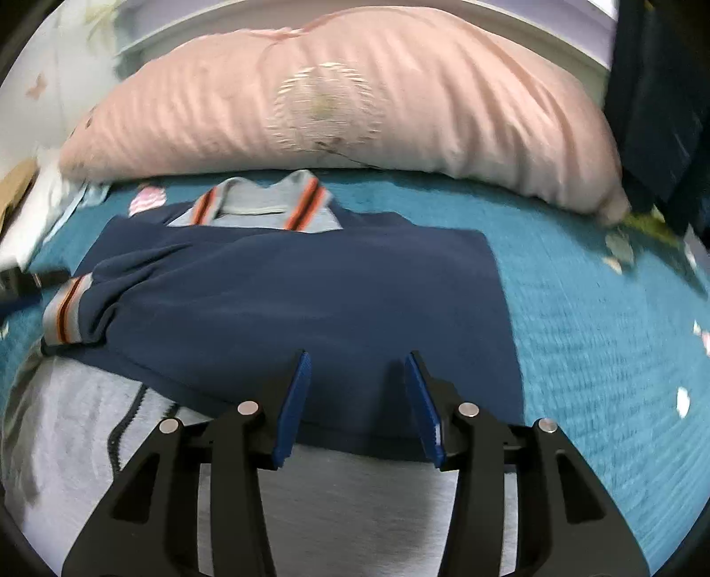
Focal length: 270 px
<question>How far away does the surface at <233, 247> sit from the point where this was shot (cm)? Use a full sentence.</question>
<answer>The surface at <233, 247> lies at roughly 19.8 cm from the camera.</answer>
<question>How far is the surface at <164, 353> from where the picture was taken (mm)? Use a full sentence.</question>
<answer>In this image, the depth of the surface at <164, 353> is roughly 143 mm.</answer>
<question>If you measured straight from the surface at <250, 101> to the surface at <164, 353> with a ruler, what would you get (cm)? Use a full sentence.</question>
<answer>The vector from the surface at <250, 101> to the surface at <164, 353> has a length of 28.9 cm.</answer>
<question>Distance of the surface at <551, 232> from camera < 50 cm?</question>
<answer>Yes</answer>
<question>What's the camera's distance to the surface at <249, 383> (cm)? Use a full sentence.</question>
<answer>The z-distance from the camera to the surface at <249, 383> is 13.5 cm.</answer>
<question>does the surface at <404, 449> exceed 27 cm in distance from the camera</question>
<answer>No</answer>
